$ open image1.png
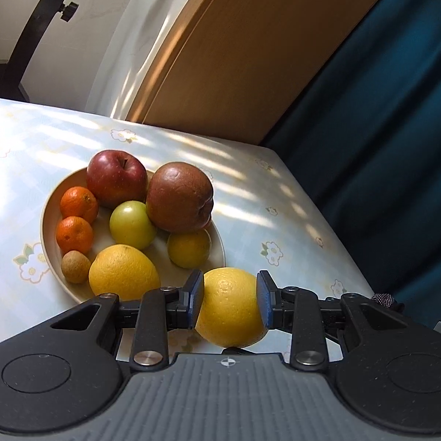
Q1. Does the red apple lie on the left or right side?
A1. left

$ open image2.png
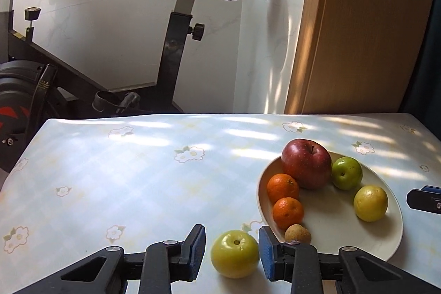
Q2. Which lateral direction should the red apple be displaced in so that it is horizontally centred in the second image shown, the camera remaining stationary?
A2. left

